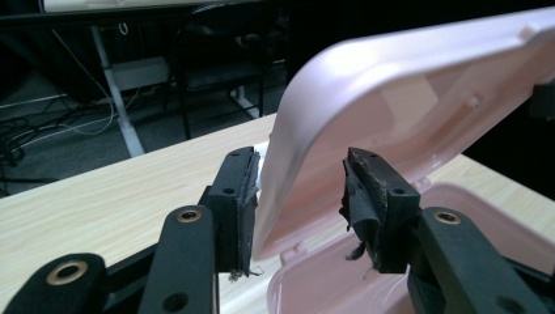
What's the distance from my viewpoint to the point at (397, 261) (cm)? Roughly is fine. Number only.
8
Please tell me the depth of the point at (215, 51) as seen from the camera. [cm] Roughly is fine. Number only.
135
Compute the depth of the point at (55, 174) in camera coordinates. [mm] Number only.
1346
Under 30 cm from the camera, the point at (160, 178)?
No.
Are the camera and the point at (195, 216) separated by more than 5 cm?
Yes.
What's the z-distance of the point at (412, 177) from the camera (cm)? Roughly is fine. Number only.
26
